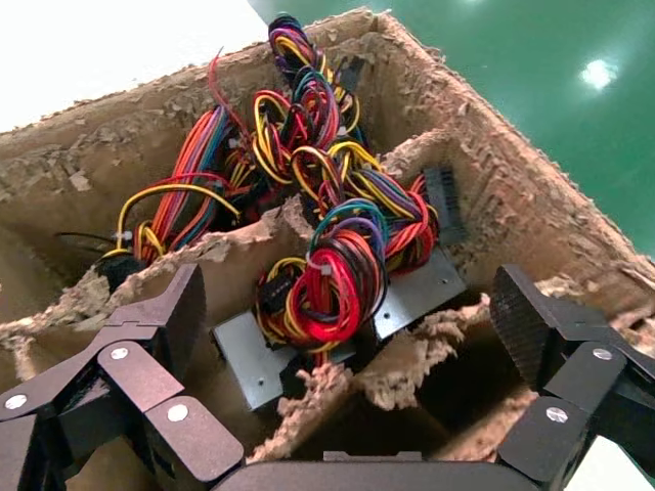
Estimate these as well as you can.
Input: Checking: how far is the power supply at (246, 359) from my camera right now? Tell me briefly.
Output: It's about 28.3 centimetres away.
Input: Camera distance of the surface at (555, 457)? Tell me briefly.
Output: 7.0 centimetres, roughly.
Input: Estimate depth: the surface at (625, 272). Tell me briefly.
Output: Approximately 22.9 centimetres.
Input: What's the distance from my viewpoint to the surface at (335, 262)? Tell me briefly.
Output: Maybe 22.3 centimetres.
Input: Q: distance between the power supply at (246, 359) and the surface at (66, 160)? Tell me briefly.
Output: Best guess: 16.1 centimetres.
